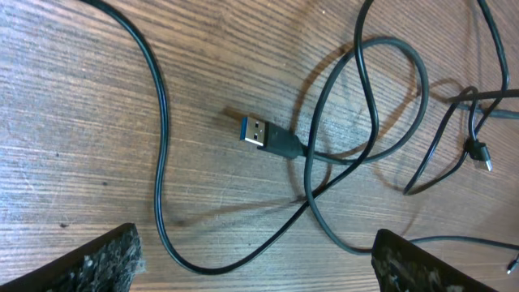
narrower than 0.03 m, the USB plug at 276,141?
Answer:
yes
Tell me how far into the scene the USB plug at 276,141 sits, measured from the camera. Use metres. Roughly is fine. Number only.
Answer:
0.14
